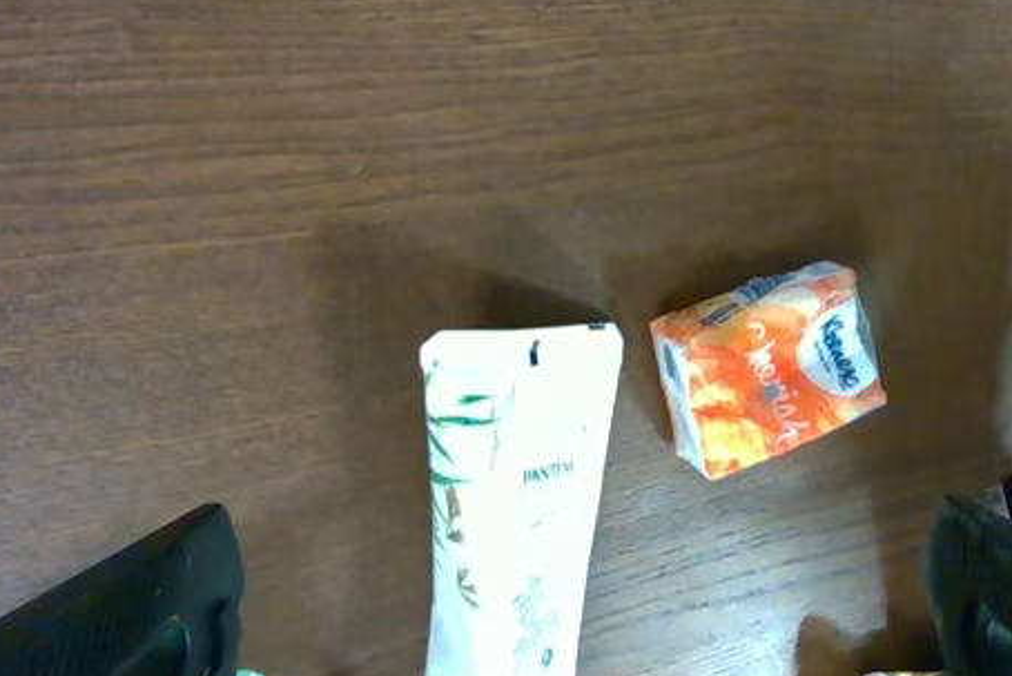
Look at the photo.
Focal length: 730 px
Quick one: tapping the orange Kleenex pack to move it farther from the white Pantene tube. left or right side, as seen in the image?
A. right
B. left
B.
Dragging a cursor across the photo from the left edge to the right edge, which would it pass first, the white Pantene tube or the orange Kleenex pack?
A. the white Pantene tube
B. the orange Kleenex pack
A.
